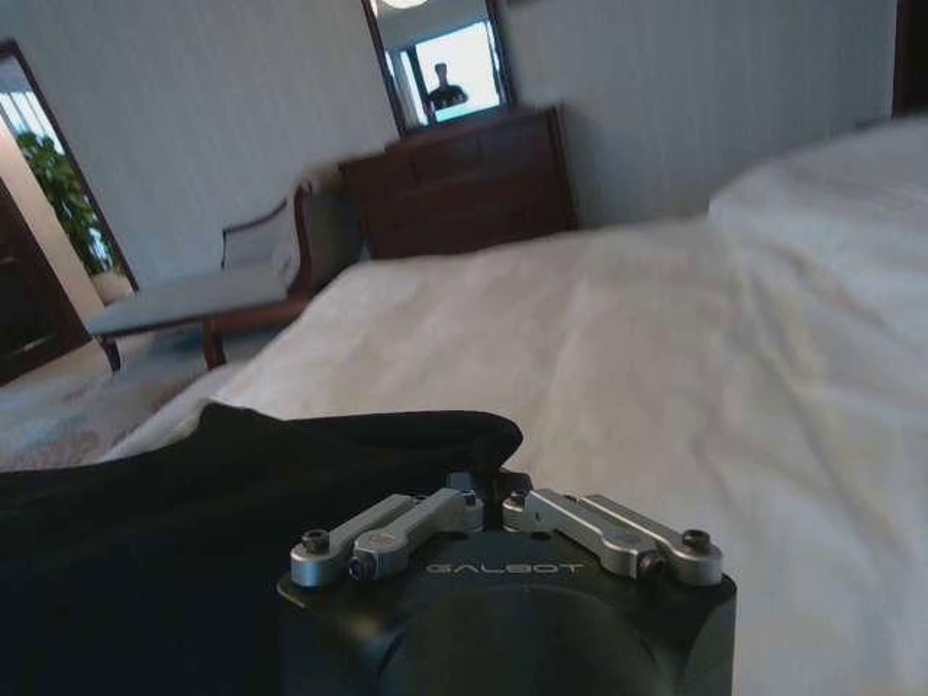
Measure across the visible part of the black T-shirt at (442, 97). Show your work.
True span ≈ 19.3 cm
Endpoints: (430, 101), (463, 91)
Apparent span = √((463 − 430)² + (101 − 91)²) = 34 px
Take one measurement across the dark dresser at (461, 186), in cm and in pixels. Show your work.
True span ≈ 111.0 cm
Endpoints: (357, 209), (564, 165)
Apparent span = √((564 − 357)² + (209 − 165)²) = 212 px
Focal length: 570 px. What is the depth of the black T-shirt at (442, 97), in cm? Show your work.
Distance = focal length × true span / apparent span = 570 × 19.3 / 34 = 323.6 cm
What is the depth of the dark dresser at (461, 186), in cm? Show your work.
Distance = focal length × true span / apparent span = 570 × 111.0 / 212 = 298.4 cm
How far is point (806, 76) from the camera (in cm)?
275.4
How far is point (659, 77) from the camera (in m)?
2.901
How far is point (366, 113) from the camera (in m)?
3.289
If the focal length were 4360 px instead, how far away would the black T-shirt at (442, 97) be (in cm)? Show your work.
Distance = focal length × true span / apparent span = 4360 × 19.3 / 34 = 2474.9 cm
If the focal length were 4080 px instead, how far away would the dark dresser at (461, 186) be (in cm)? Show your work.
Distance = focal length × true span / apparent span = 4080 × 111.0 / 212 = 2136.2 cm
